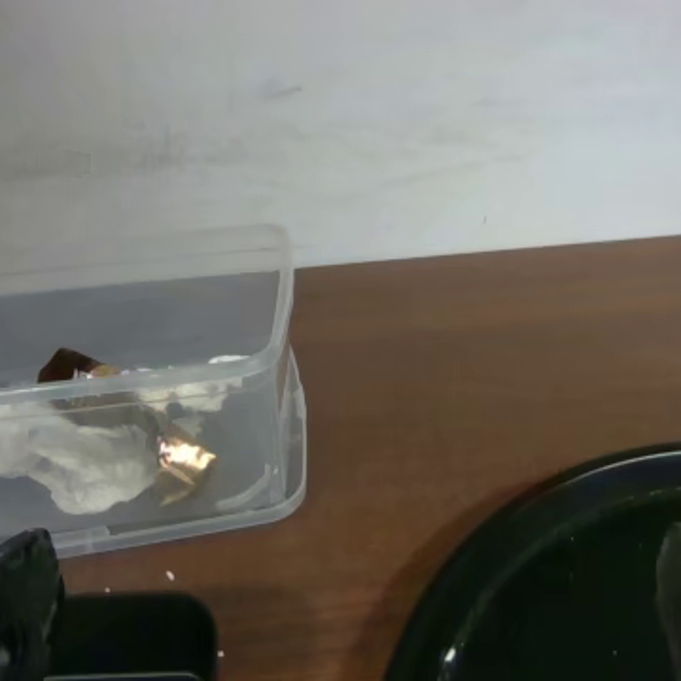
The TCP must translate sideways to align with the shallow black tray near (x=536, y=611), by 7.7 centimetres right.
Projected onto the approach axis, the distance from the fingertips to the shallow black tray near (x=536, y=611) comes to 12.0 centimetres.
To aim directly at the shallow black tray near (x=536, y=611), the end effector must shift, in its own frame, down.
